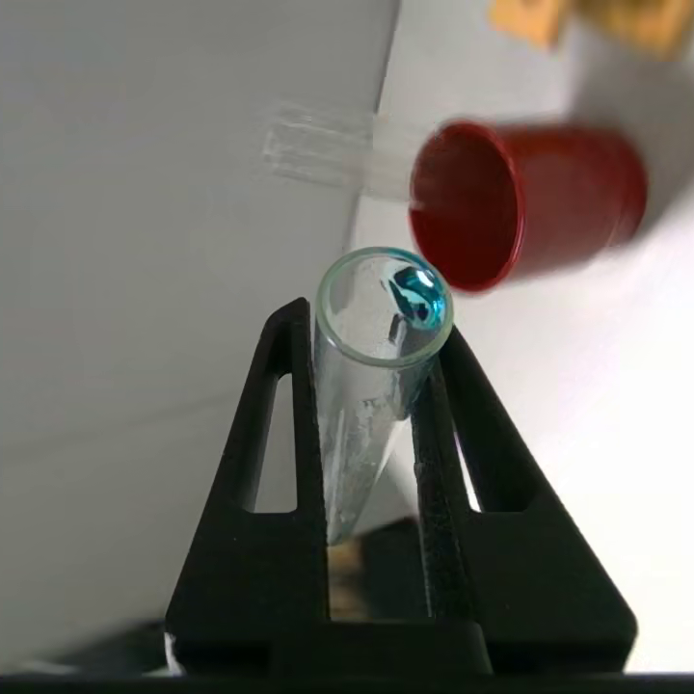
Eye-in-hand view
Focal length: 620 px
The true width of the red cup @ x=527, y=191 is 2.7 inches.
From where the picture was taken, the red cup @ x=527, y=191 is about 10.3 inches away.
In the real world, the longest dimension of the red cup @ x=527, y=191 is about 4.4 inches.
